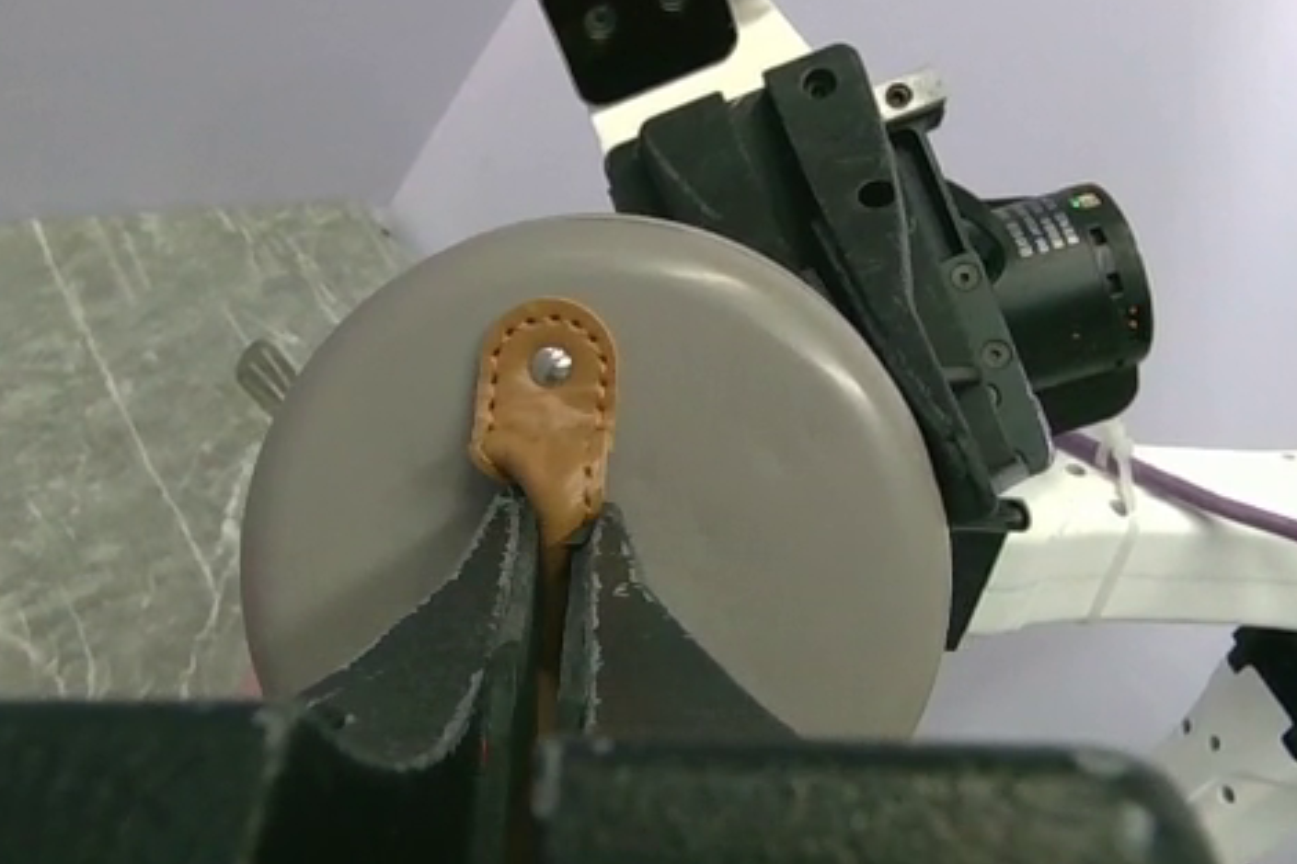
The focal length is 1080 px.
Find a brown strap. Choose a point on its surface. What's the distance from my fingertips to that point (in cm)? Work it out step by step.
Where the fingertips would meet: pixel (568, 522), depth ≈ 14.9 cm
Brown strap: pixel (545, 393), depth ≈ 14.5 cm
Forward = object depth - fingertip depth = 14.5 - 14.9 = -0.4 cm
Right of the fingertips ≈ -0.3 cm
Down from the fingertips ≈ -1.8 cm
Total distance = √(forward² + right² + down²) = √((-0.4)² + (-0.3)² + (-1.8)²) = 1.9 cm
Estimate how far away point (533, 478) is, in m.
0.139
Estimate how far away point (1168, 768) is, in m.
0.501
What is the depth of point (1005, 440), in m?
0.226
